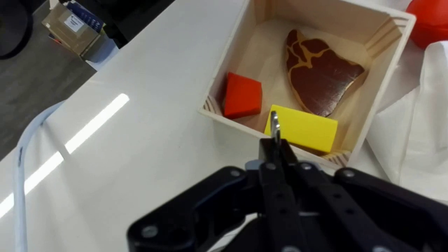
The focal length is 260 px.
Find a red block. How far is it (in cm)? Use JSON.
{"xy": [243, 93], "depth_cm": 23.3}
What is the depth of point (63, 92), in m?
1.31
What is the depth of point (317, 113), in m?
0.25
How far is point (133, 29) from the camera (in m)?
0.35
